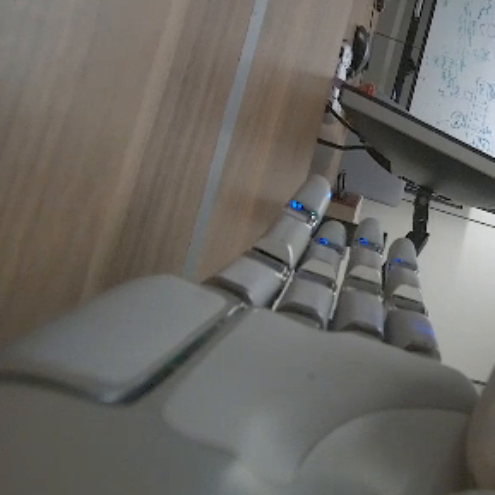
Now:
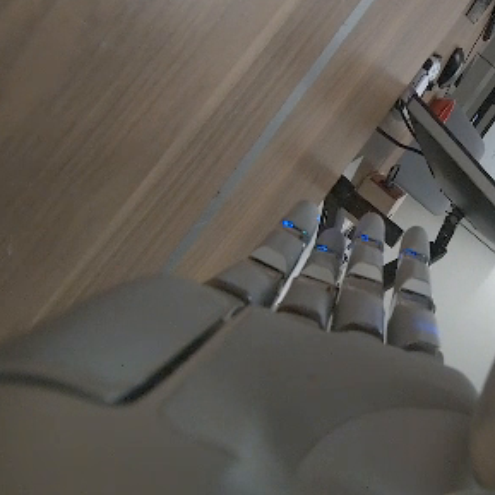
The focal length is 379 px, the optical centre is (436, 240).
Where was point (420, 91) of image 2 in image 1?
[344, 80]
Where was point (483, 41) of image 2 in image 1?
[378, 13]
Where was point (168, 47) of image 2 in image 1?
[29, 104]
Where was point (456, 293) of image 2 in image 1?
[439, 272]
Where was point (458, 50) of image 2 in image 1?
[359, 29]
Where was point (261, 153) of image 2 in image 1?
[211, 213]
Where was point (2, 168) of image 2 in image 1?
out of view
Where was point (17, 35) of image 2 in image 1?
out of view
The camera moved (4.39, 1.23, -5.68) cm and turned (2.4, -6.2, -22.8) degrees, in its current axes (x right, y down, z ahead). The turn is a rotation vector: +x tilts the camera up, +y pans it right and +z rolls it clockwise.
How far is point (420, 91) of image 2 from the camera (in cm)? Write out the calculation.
Match in image 1: (344, 80)
Lens distortion: small, but non-square pixels can throw off triangulation
Depth by eye ≈ 77.8 cm
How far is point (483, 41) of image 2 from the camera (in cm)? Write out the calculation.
Match in image 1: (378, 13)
Lens distortion: small, but non-square pixels can throw off triangulation
Depth by eye ≈ 123.8 cm
